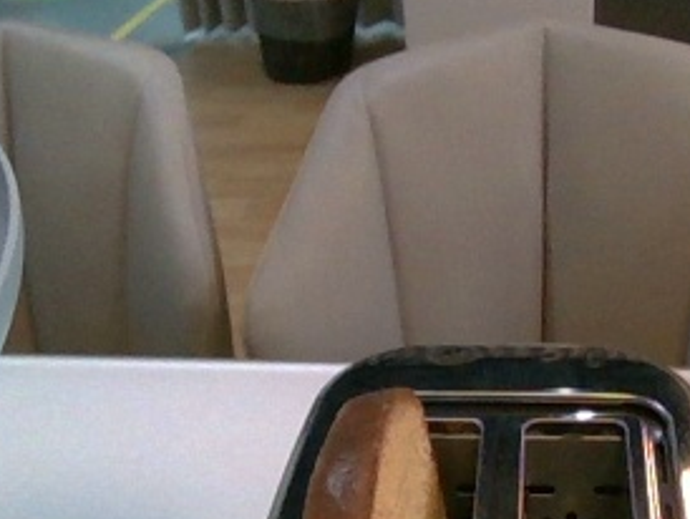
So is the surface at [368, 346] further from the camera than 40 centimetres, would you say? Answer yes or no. Yes.
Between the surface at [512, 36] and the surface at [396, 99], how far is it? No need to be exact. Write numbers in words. Twelve centimetres.
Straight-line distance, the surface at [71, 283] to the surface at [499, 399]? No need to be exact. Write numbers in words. Sixty-nine centimetres.
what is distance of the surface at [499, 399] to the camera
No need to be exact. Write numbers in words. Thirty-eight centimetres.
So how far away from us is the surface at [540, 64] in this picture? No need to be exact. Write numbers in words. Eighty-seven centimetres.
